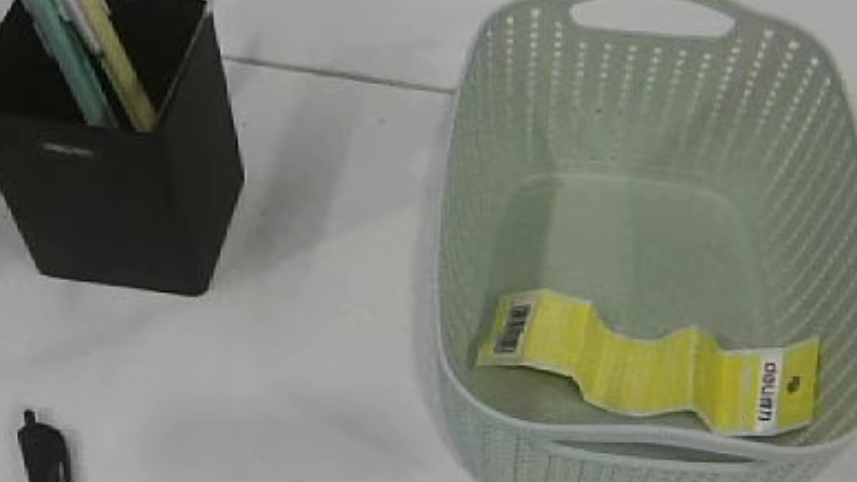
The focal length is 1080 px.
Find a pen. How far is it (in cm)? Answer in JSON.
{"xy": [45, 445], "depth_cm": 41.6}
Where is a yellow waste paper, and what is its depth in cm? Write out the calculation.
Location: (745, 390)
Endpoints: (491, 336), (814, 394)
Size in pixels = √((814 − 491)² + (394 − 336)²) = 328 px
True size ≈ 12.9 cm
Depth = focal length × true size / size in pixels = 1080 × 12.9 / 328 = 42.5 cm
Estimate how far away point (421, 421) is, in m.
0.437
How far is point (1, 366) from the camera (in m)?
0.445
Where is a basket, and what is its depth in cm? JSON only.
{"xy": [670, 181], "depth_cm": 51.0}
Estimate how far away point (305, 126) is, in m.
0.526
